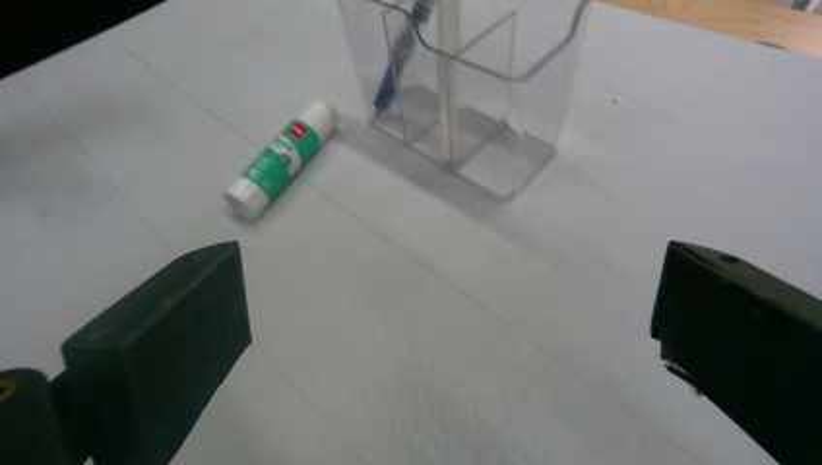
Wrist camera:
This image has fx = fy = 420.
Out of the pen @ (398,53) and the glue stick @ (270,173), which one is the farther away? glue stick
